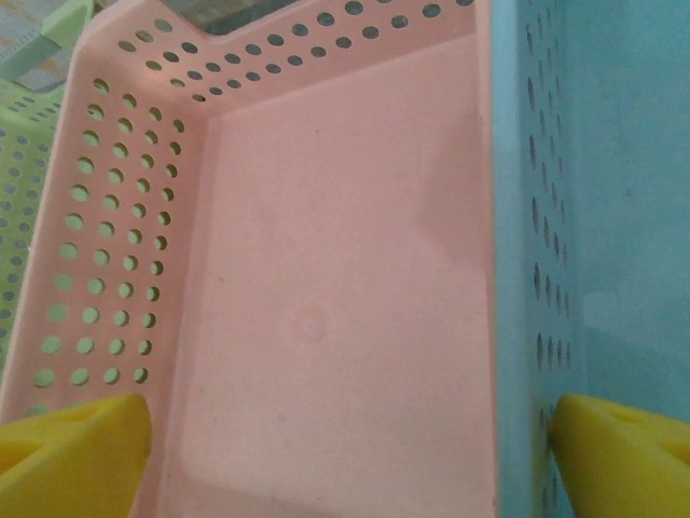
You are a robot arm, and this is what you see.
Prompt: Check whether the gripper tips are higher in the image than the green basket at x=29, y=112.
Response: Nope.

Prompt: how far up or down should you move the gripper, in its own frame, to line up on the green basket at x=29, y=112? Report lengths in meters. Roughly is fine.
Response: Up 0.03 m.

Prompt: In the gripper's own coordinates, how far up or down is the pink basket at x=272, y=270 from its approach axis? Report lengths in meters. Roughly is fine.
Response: Down 0.02 m.

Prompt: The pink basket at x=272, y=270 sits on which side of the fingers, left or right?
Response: Left.

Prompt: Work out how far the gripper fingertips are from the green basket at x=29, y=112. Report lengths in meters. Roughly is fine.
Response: 0.39 m.

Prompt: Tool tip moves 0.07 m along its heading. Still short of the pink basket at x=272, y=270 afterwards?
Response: Yep.

